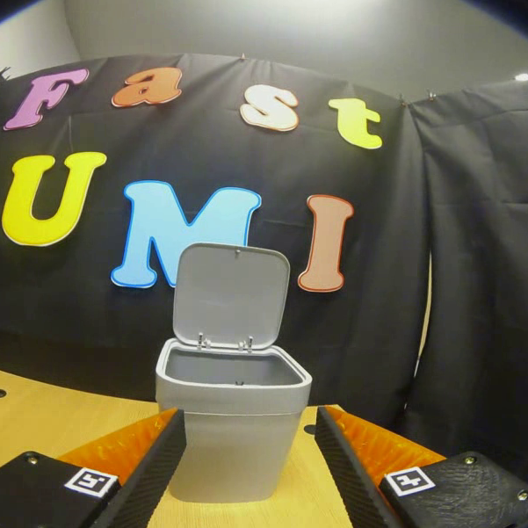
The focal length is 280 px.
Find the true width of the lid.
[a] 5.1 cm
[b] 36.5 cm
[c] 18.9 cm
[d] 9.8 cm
[c]
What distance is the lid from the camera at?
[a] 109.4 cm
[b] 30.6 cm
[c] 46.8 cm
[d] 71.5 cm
[c]
